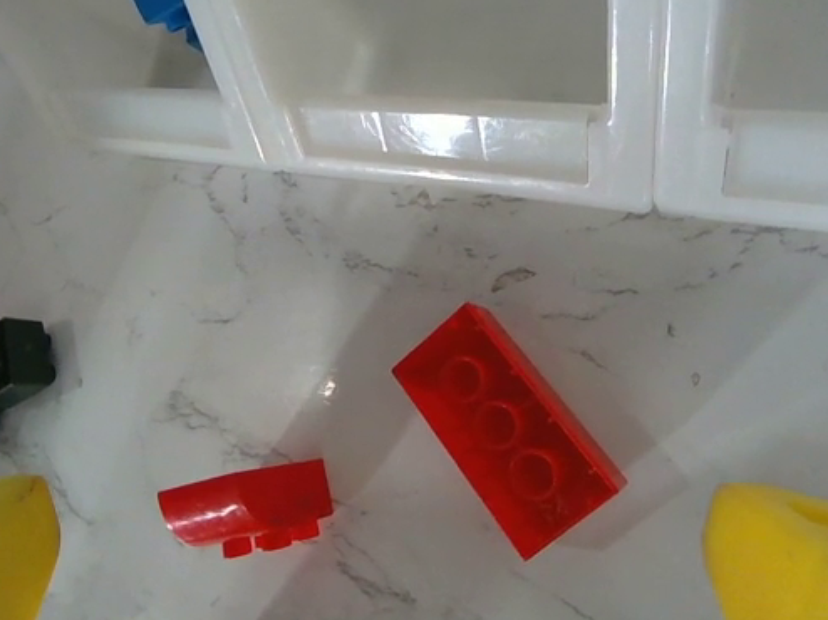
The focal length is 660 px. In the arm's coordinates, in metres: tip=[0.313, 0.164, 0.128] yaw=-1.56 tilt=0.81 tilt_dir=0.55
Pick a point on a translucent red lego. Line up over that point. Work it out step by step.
Translucent red lego: pixel (528, 456)
Where the gripper would land: (553, 472)
Error right in the image ≈ -0.006 m
Error up in the image ≈ 0.004 m
Image right, in the arm's axes = (cos(yaw), sin(yaw)) = (cos(-1.56), sin(-1.56)) = (0.011, -1.000)
Image up, in the arm's axes = (-sin(yaw), cos(yaw)) = (1.000, 0.011)
Move = error right × image right + error up × image up = -0.006 × (0.011, -1.000) + 0.004 × (1.000, 0.011) = (0.004, 0.006) m
New position = tip + move = (0.313, 0.164) + (0.004, 0.006) = (0.317, 0.170) m
Length of the move = √(0.004² + 0.006²) = 0.007 m
Already lined up (within 0.02 m)? 0.007 < 0.02, so yes
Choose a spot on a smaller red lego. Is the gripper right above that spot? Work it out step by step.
Smaller red lego: pixel (270, 506)
Where the gripper would land: (553, 472)
Error right in the image ≈ -0.081 m
Error up in the image ≈ -0.012 m
Image right, in the arm's axes = (cos(yaw), sin(yaw)) = (cos(-1.56), sin(-1.56)) = (0.011, -1.000)
Image up, in the arm's axes = (-sin(yaw), cos(yaw)) = (1.000, 0.011)
Move = error right × image right + error up × image up = -0.081 × (0.011, -1.000) + (-0.012) × (1.000, 0.011) = (-0.013, 0.081) m
New position = tip + move = (0.313, 0.164) + (-0.013, 0.081) = (0.300, 0.245) m
Length of the move = √((-0.013)² + 0.081²) = 0.082 m
Lined up (within 0.02 m)? 0.082 ≥ 0.02, so no
